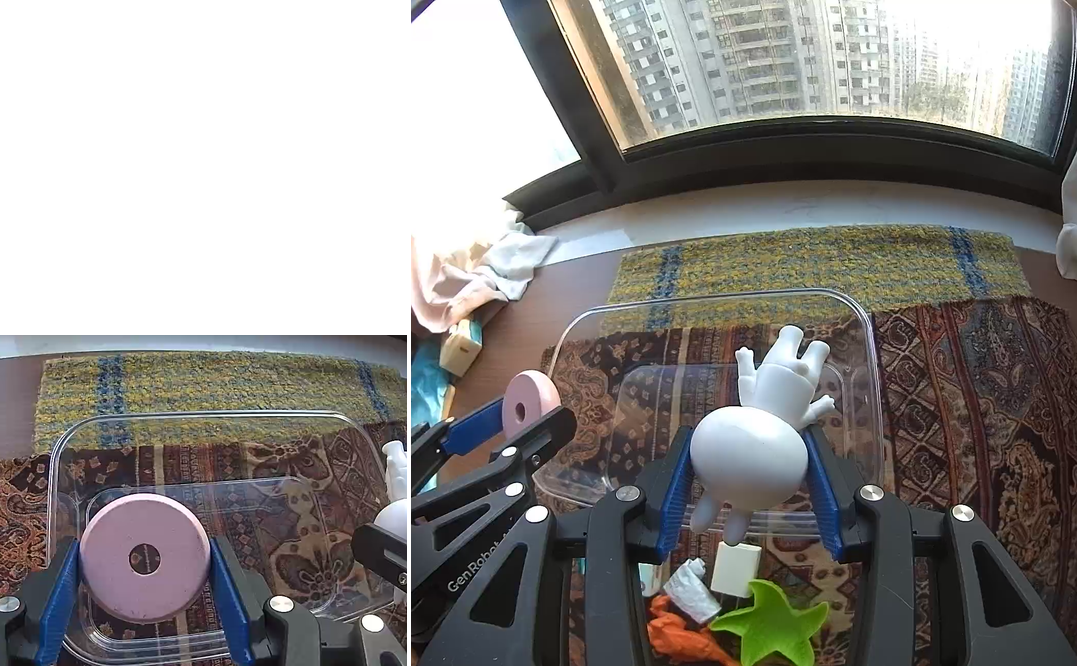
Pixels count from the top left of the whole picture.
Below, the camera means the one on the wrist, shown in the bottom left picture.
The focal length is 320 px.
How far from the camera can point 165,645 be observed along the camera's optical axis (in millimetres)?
232

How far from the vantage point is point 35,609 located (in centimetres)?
6.9

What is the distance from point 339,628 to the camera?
0.08m

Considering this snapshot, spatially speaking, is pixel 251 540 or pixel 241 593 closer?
pixel 241 593

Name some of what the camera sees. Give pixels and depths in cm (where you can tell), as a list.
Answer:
- pink disc (145,561): 10.7 cm
- clear plastic box (200,423)

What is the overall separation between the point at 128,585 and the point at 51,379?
0.29 metres

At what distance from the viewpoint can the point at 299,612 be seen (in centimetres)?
7.8

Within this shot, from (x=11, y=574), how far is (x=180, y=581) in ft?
0.63

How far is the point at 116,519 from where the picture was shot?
0.341 ft

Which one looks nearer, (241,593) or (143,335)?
(241,593)

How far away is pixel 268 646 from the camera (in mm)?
72

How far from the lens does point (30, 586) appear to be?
0.256 feet

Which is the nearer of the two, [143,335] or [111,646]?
[111,646]

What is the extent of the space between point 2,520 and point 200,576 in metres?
0.22

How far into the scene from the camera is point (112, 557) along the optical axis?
4.03 inches

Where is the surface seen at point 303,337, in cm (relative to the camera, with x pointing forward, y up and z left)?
(43.2, 24.2, -16.7)

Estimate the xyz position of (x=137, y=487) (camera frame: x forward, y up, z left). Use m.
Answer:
(0.272, 0.011, 0.057)

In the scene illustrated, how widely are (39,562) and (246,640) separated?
21.6cm
